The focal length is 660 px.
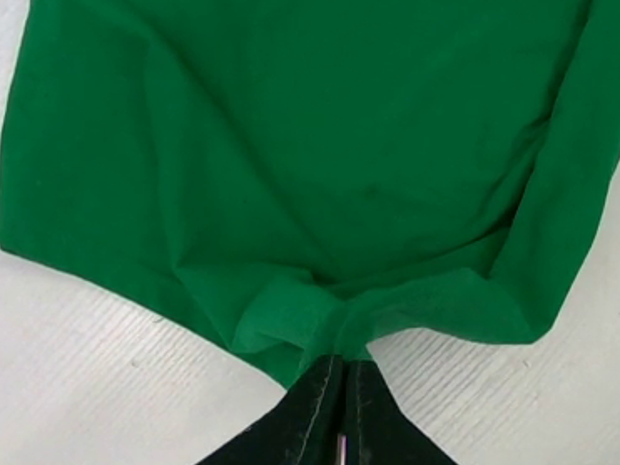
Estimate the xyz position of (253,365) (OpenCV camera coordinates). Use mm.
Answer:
(-28, 66, 323)

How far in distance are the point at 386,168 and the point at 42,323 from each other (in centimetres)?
18.5

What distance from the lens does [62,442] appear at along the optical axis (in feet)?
1.069

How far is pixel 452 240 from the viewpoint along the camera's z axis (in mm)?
318

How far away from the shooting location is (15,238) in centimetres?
32.6

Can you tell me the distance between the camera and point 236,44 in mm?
327

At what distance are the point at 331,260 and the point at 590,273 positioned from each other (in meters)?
0.132

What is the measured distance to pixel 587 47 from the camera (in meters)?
0.316

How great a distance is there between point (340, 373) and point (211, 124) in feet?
0.700

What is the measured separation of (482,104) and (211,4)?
13.9 centimetres

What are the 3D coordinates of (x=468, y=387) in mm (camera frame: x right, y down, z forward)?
(80, 78, 320)

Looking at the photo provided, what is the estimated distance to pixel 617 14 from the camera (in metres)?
0.313

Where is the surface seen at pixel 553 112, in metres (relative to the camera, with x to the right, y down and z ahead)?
(0.120, -0.059, 0.318)

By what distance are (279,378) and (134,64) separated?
165mm

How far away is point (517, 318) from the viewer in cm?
29.9

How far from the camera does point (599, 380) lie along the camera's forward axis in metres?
0.318

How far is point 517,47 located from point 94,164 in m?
0.212

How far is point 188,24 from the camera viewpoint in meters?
0.328
